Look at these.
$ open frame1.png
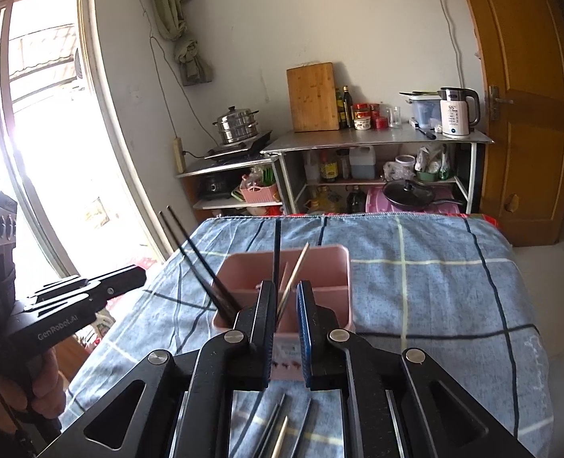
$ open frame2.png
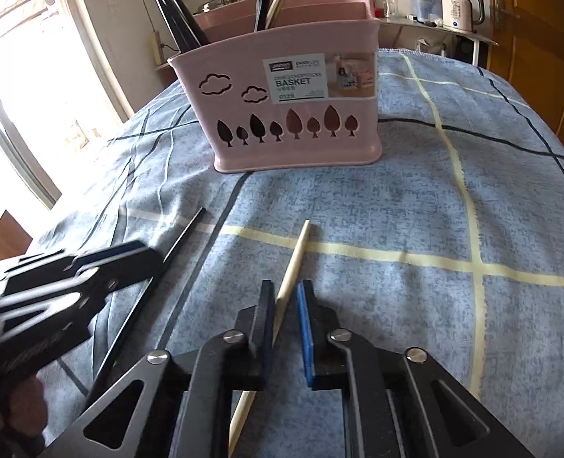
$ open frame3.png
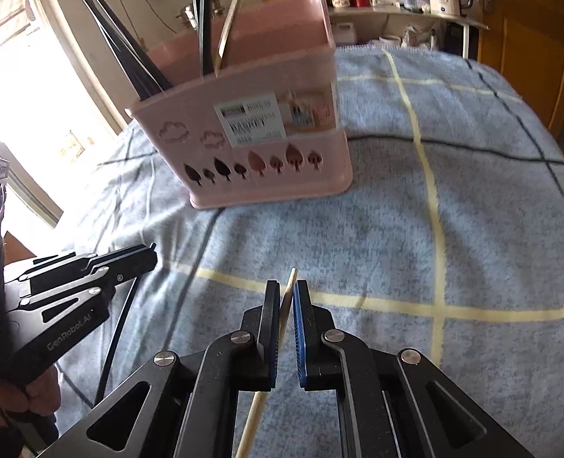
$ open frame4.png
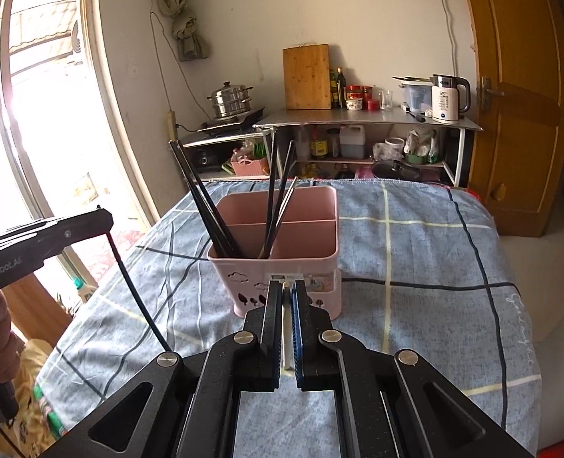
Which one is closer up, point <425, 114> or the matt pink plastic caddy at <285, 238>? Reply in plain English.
The matt pink plastic caddy at <285, 238> is closest.
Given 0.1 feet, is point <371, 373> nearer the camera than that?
no
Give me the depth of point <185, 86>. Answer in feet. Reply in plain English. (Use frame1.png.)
Maybe 4.8 feet.
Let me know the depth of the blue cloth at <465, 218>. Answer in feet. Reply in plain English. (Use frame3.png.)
It's 0.5 feet away.
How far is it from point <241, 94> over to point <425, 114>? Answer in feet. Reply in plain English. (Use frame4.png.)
Somewhere around 3.5 feet.
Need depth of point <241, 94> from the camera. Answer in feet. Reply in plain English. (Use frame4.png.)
Maybe 4.4 feet.
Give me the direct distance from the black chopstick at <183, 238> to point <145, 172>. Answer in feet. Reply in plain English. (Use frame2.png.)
About 0.4 feet.
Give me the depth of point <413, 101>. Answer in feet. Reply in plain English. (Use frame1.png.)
Around 3.4 feet.
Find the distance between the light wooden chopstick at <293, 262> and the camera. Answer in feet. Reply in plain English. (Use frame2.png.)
That's 0.4 feet.
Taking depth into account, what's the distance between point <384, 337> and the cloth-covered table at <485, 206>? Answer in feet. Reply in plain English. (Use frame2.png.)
The distance is about 0.4 feet.
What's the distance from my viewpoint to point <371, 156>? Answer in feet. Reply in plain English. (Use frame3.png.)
The camera is 0.6 feet from point <371, 156>.
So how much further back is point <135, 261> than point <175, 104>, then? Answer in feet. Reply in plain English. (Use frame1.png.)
Approximately 2.1 feet.
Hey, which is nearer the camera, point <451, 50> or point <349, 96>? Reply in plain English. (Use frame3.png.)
Looks like point <349, 96>.
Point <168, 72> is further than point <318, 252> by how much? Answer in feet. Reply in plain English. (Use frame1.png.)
Roughly 3.4 feet farther from the camera.
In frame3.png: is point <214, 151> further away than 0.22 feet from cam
yes
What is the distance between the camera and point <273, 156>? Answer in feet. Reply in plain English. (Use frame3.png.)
I'd say 0.5 feet.
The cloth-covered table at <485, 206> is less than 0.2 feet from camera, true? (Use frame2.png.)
no
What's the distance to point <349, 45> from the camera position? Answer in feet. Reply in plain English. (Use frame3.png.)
Depth: 3.5 feet.
